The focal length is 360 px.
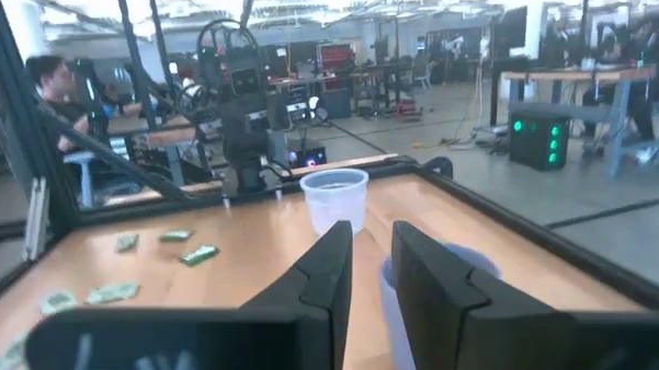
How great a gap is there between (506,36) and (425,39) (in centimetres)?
167.9

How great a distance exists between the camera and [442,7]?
451.2 cm

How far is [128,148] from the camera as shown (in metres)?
1.742

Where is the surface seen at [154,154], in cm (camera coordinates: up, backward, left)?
(14.7, -173.7, 85.5)

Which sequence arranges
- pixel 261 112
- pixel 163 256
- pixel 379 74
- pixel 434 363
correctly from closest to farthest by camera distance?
1. pixel 434 363
2. pixel 163 256
3. pixel 261 112
4. pixel 379 74

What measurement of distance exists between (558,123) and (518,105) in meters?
0.494

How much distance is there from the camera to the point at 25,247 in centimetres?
58.4

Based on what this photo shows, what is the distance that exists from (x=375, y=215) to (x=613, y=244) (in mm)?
2004

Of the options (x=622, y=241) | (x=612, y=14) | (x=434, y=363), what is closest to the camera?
(x=434, y=363)

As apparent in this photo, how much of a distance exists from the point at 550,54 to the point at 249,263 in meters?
3.569

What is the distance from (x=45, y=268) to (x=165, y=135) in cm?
128.3

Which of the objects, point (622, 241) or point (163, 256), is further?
point (622, 241)

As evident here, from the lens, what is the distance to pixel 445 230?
521 millimetres

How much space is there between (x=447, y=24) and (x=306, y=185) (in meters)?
4.809

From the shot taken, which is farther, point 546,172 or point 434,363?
point 546,172

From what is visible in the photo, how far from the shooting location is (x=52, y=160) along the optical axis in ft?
2.118

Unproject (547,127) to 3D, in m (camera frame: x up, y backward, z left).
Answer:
(0.501, -3.010, -1.900)

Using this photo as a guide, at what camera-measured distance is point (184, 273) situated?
0.487 m

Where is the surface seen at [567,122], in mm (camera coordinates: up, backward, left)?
(544, -2974, -2053)

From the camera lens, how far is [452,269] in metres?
0.071

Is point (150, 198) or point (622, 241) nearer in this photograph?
point (150, 198)

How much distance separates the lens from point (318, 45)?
4.566 metres

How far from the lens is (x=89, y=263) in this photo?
543mm
